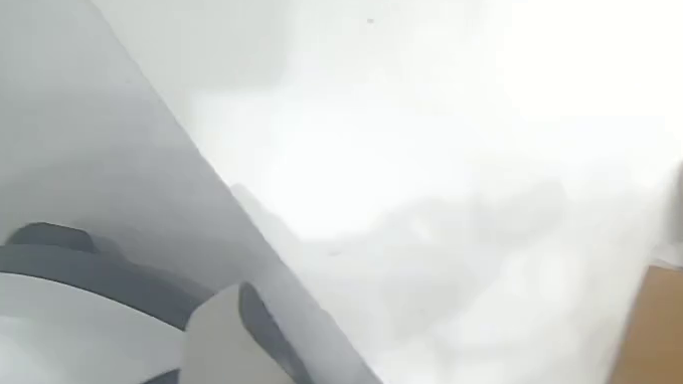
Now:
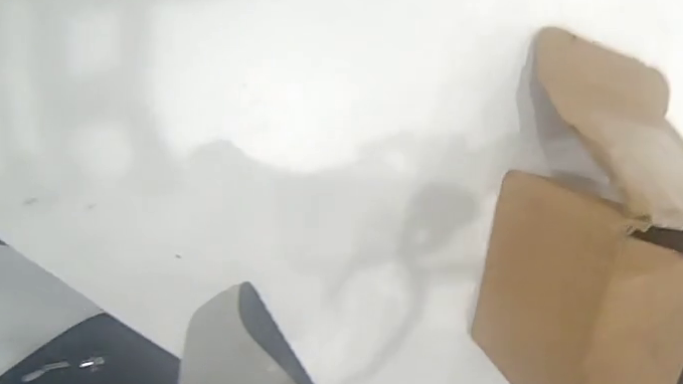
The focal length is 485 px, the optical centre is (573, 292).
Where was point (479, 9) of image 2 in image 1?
[650, 148]
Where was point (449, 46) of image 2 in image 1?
[626, 173]
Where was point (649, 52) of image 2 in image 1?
out of view
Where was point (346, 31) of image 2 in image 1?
[565, 157]
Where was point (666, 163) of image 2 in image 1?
out of view
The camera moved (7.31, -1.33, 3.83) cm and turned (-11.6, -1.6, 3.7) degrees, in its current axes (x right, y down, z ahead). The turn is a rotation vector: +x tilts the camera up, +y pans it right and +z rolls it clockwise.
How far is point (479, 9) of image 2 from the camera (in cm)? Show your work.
Same point in image 1: (650, 148)
Lens distortion: small
Corrected for the turn = (650, 148) rotated by (11.6, 1.6, -3.7) degrees = (658, 26)
Disparity in x = 658 - 479 = 179 px
Pixels from centre = 658 - 573 = 85 px
Depth = (focal length * move right - pixels from centre * move ahead) / disparity = (485 * 7.31 - 85 * 3.83) / 179 = (3545.35 - 325.55) / 179 = 3219.8 / 179 = 18.0 cm
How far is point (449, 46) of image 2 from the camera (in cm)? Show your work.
Same point in image 1: (626, 173)
Lens distortion: small
Corrected for the turn = (626, 173) rotated by (11.6, 1.6, -3.7) degrees = (633, 57)
Disparity in x = 633 - 449 = 184 px
Pixels from centre = 633 - 573 = 60 px
Depth = (focal length * move right - pixels from centre * move ahead) / disparity = (485 * 7.31 - 60 * 3.83) / 184 = (3545.35 - 229.8) / 184 = 3315.55 / 184 = 18.0 cm
